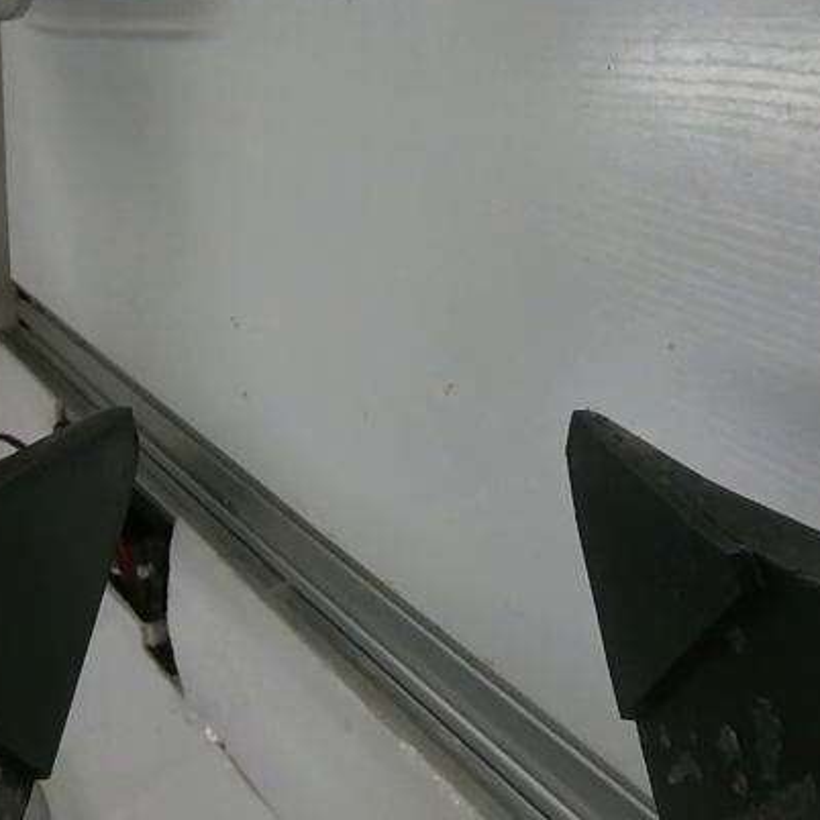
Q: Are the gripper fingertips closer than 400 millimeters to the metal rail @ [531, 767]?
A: Yes.
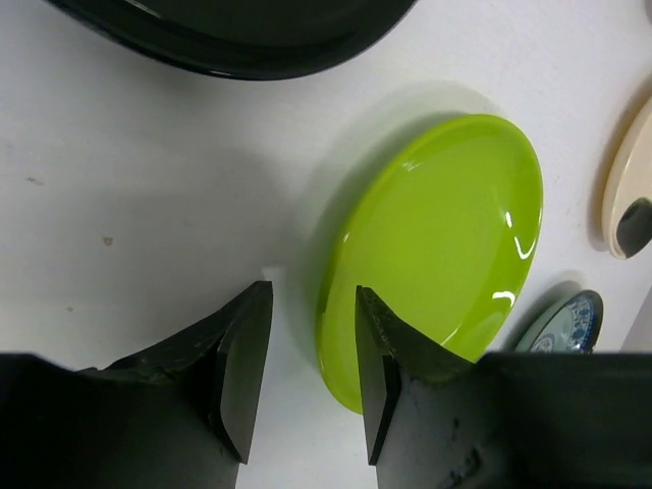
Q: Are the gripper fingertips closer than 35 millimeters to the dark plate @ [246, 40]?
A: No.
